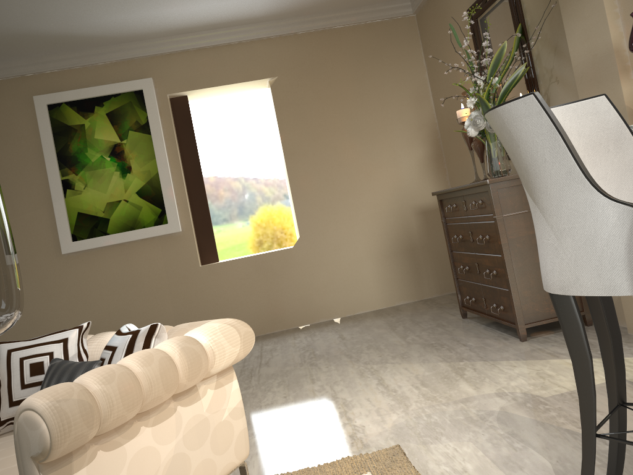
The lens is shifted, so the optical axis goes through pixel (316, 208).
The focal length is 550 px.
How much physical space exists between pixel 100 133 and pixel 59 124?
0.30 meters

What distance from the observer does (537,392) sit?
2.01 metres

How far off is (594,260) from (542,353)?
160 centimetres

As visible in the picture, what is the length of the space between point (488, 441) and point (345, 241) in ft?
8.73

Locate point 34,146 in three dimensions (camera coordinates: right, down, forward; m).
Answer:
(-2.09, -0.45, 4.05)

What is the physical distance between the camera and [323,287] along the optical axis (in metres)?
4.26

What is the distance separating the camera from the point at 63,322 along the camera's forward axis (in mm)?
4018

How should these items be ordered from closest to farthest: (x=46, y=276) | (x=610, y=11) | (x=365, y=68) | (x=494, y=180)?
(x=610, y=11) < (x=494, y=180) < (x=46, y=276) < (x=365, y=68)

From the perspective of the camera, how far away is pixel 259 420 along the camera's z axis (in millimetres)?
2293

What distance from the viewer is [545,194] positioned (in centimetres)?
109

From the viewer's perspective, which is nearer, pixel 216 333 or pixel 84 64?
pixel 216 333

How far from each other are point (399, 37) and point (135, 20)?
202 cm

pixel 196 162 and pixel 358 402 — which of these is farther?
pixel 196 162

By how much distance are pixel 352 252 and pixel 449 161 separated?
1.05 metres

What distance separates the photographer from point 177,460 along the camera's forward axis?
129cm

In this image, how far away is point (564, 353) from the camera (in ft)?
7.81

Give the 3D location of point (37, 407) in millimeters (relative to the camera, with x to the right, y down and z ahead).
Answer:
(-516, 368, 1012)

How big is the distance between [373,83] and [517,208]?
2.03 meters

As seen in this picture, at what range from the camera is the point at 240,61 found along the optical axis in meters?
4.26

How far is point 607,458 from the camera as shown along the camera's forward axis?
146 cm

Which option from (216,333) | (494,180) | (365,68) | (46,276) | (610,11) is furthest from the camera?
(365,68)

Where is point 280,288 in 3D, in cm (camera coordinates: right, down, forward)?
(-27, 62, 422)

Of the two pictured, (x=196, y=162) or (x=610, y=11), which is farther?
(x=196, y=162)
